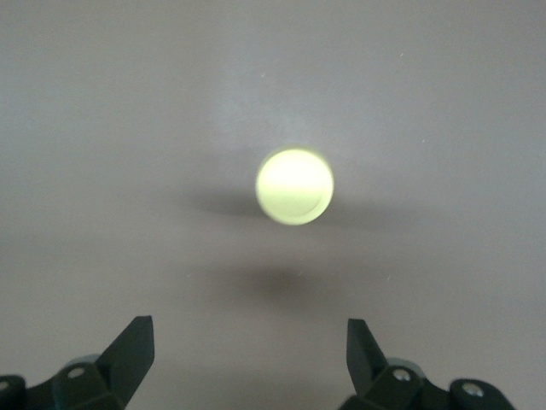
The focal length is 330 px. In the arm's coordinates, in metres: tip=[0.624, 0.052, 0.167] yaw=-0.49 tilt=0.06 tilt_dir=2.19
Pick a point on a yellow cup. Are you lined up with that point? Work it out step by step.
Yellow cup: pixel (294, 187)
Going straight down, the gripper lands at: (272, 250)
Offset right in the image: about 0.022 m
Offset up in the image: about 0.065 m
Image right, in the arm's axes = (cos(yaw), sin(yaw)) = (cos(-0.49), sin(-0.49)) = (0.882, -0.471)
Image up, in the arm's axes = (-sin(yaw), cos(yaw)) = (0.471, 0.882)
Move = offset right * image right + offset up * image up = 0.022 * (0.882, -0.471) + 0.065 * (0.471, 0.882) = (0.050, 0.047) m
Goal = tip + move = (0.624, 0.052) + (0.050, 0.047) = (0.674, 0.099) m
Length of the move = sqrt(0.050^2 + 0.047^2) = 0.069 m
Lined up (within 0.02 m)? 0.069 >= 0.02, so no
